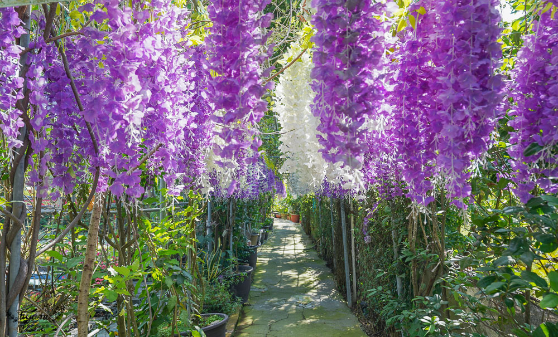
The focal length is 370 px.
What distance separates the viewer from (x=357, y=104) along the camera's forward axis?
2.48 ft

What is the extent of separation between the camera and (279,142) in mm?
6383

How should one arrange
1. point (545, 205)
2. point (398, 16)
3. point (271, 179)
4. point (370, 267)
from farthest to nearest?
point (271, 179)
point (370, 267)
point (398, 16)
point (545, 205)

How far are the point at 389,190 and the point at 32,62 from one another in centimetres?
249

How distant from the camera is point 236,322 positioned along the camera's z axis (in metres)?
3.93

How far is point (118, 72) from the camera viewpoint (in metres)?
0.84

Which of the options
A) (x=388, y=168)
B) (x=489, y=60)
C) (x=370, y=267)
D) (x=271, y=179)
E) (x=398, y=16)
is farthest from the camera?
(x=271, y=179)

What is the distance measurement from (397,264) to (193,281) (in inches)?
63.0

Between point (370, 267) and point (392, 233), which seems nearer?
point (392, 233)

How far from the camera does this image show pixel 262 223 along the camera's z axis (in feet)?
31.2

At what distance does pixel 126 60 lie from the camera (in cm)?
84

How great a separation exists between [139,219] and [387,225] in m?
2.18

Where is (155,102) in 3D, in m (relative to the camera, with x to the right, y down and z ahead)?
(-0.37, -0.20, 1.12)

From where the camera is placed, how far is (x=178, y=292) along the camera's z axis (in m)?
2.16

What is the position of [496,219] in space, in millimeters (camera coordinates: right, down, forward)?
(784, 185, 1345)

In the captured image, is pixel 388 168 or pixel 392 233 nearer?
pixel 388 168

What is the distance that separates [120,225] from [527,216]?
1.85m

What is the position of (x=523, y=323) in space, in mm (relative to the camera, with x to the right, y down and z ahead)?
(999, 636, 1521)

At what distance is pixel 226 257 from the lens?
4.77m

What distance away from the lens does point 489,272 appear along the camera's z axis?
1.41 metres

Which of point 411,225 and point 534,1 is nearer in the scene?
point 534,1

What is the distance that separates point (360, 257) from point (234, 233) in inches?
70.6

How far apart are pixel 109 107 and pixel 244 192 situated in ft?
13.8
